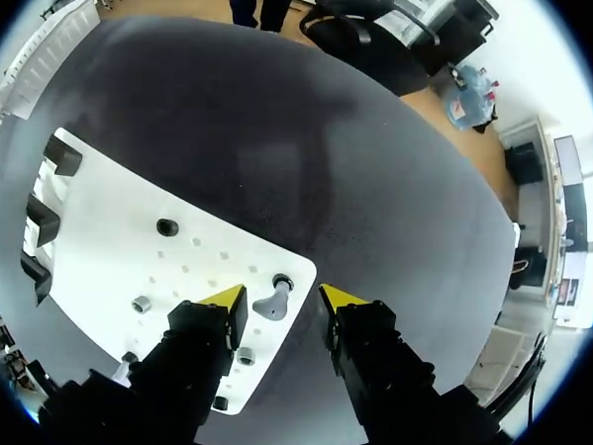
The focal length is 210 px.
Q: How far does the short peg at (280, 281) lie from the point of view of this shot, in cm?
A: Somewhere near 12 cm.
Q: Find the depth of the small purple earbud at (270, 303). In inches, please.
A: About 4 in from the camera.
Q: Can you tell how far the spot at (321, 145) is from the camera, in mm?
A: About 149 mm from the camera.
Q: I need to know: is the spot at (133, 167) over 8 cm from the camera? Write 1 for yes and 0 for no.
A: 1
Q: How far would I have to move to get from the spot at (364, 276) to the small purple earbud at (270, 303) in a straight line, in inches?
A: Just about 3 in.
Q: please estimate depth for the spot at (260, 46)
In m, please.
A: Roughly 0.14 m from the viewpoint.
